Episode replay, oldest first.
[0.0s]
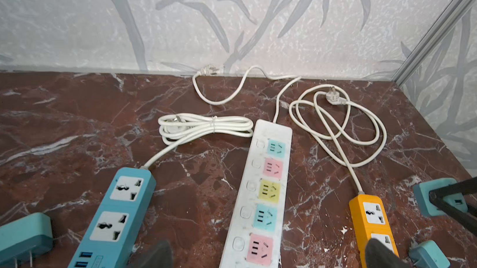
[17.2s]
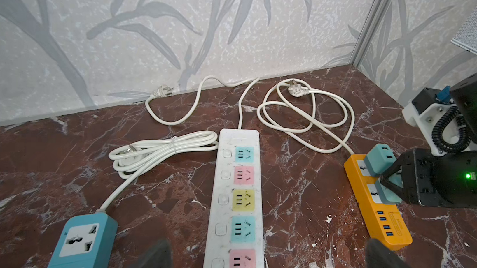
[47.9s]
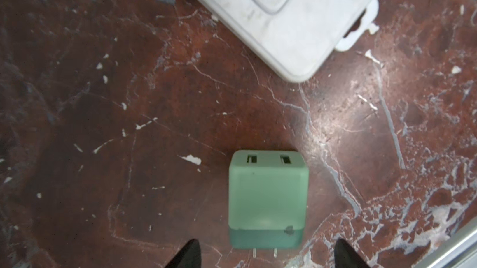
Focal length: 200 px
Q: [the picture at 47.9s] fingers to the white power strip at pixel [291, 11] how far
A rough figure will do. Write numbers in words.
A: Four inches.
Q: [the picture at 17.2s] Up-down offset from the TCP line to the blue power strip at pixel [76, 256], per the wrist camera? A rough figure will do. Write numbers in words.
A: Six inches down.
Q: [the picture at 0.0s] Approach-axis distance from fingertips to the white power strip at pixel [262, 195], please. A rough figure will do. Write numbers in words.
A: Seven inches.
